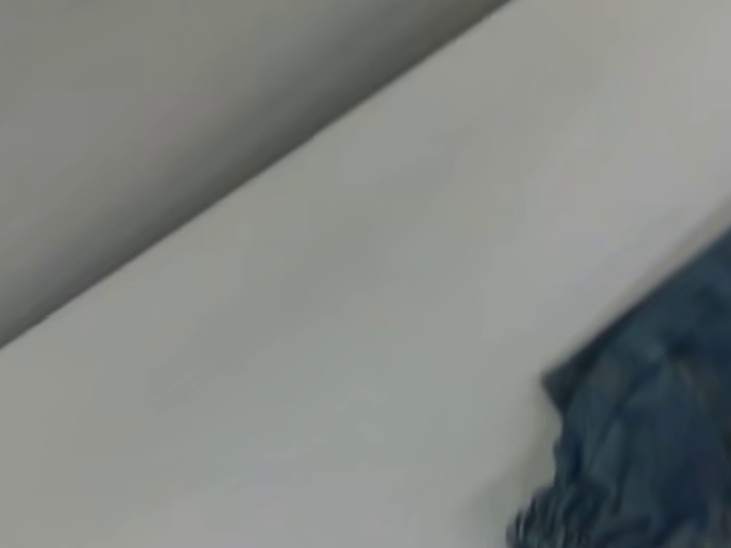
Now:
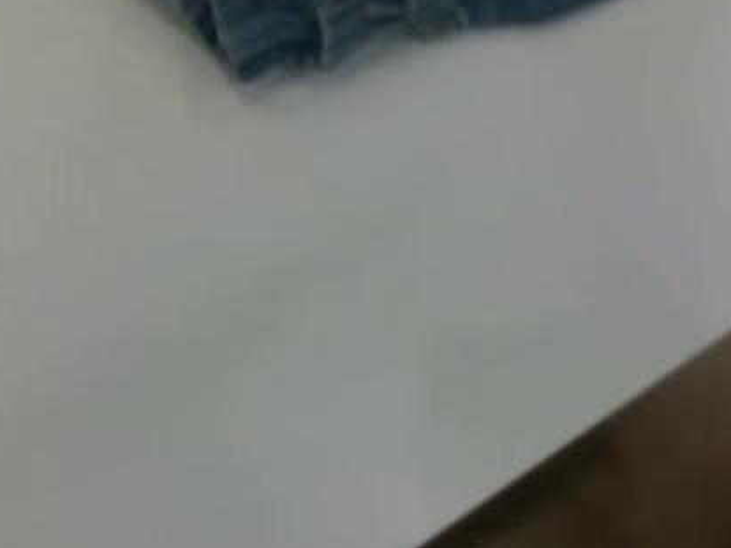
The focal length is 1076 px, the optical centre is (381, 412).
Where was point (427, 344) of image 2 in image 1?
out of view
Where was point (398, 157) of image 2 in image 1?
out of view
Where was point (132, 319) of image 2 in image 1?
out of view
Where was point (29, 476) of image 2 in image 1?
out of view
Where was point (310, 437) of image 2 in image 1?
out of view
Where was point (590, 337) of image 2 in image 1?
out of view
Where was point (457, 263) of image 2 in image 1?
out of view
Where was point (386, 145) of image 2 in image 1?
out of view
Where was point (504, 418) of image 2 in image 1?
out of view
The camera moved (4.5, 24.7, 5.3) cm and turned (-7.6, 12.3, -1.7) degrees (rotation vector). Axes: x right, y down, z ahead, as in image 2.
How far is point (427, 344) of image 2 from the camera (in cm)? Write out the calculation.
In image 1: out of view, so can't triangulate
Depth by eye ≈ 42.7 cm
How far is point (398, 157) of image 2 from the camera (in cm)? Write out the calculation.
In image 1: out of view, so can't triangulate
Depth by eye ≈ 44.9 cm
